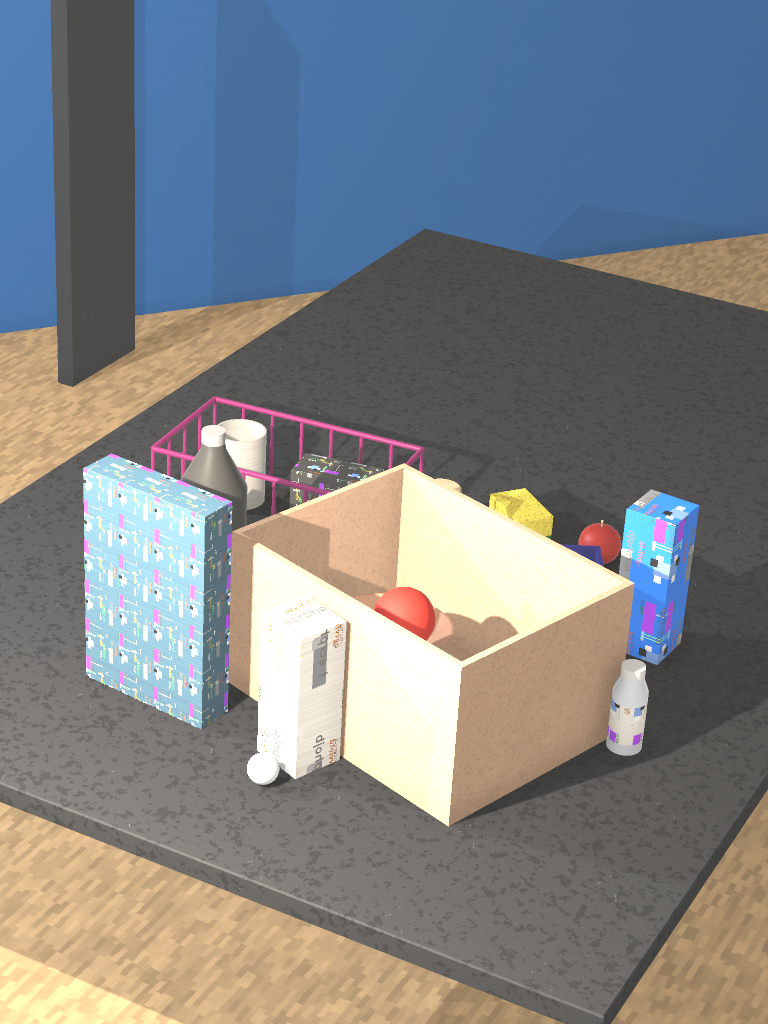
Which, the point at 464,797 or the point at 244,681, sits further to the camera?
the point at 244,681

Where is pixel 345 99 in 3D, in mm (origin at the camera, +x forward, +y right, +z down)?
(5485, -97, -1037)

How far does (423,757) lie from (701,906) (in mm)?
1154

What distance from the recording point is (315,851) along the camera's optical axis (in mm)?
2500

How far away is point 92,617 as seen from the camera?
274.5 cm

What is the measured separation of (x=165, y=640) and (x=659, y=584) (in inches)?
25.57

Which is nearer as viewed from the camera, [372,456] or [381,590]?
[381,590]

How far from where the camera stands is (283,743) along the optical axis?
2.62 meters

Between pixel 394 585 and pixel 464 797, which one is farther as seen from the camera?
pixel 394 585

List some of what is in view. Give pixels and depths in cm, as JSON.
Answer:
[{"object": "box", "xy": [157, 589], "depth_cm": 265.4}]

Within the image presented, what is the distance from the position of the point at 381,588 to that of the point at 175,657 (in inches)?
14.51

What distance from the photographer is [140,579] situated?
2.67m

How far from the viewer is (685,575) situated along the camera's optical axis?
9.440 ft

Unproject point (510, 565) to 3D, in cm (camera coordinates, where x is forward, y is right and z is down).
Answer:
(277.8, 16.1, 6.8)

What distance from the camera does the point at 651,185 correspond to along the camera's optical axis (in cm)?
601.2

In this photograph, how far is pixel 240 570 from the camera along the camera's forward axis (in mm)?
2706

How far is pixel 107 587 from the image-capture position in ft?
8.88

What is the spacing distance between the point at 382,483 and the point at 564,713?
41.7cm
